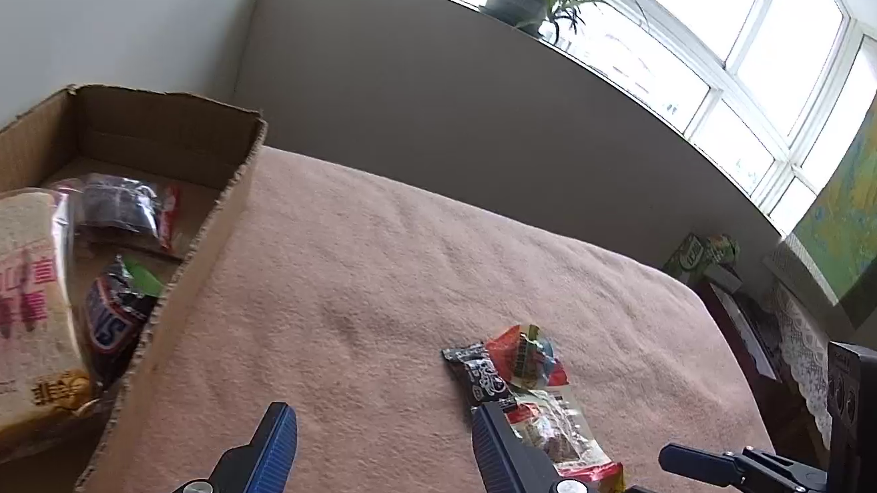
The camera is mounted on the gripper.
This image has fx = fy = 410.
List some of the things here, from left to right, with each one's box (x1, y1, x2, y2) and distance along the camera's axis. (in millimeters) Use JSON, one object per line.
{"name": "clear plastic snack package", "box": [53, 173, 180, 253], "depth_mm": 194}
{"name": "dark snack bar package", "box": [85, 255, 162, 385], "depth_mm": 128}
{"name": "black snack packet", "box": [441, 342, 516, 410], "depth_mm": 232}

